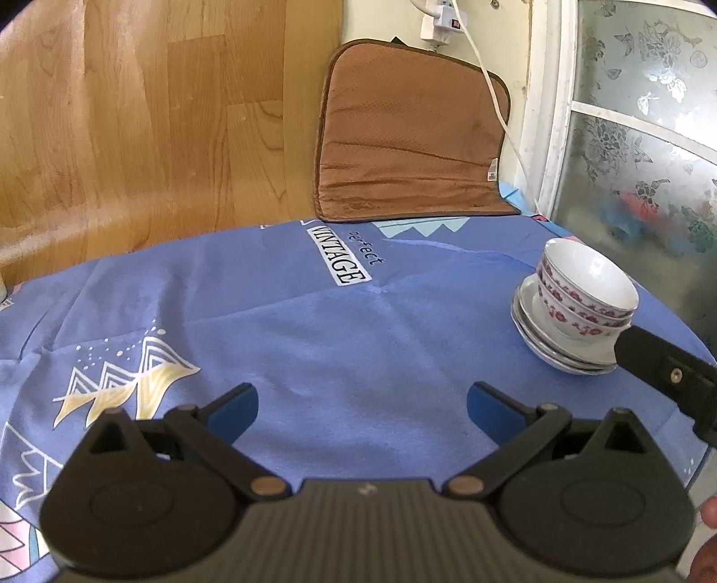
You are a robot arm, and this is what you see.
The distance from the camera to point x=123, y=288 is 305 mm.
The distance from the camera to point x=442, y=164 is 551 mm.
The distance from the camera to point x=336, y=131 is 465 mm.
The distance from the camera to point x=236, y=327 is 259 mm.
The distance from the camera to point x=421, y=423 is 193 mm.
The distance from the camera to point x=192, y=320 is 263 mm.
